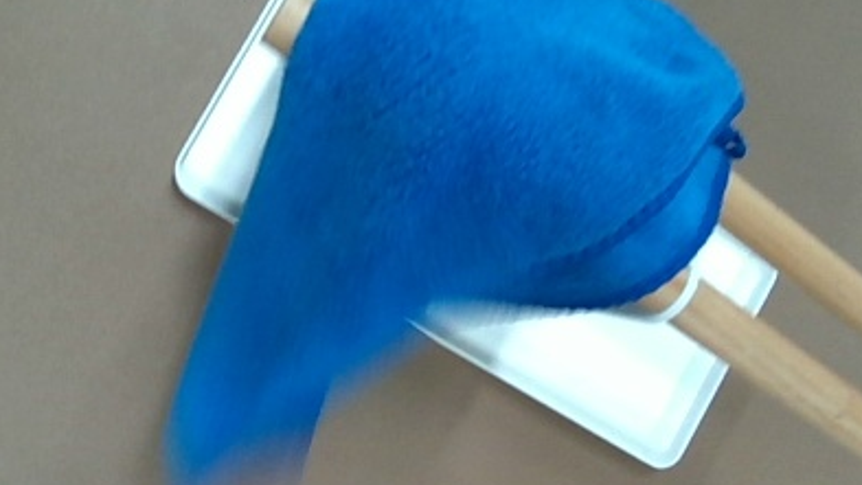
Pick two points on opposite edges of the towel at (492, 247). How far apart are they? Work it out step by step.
Real size ~ 9.6 cm
Edges: (260, 164), (633, 299)
Size in pixels = sqrt((633 - 260)**2 + (299 - 164)**2) = 397 px
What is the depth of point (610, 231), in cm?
19.4
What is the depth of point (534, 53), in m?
0.186
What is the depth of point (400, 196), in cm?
18.7
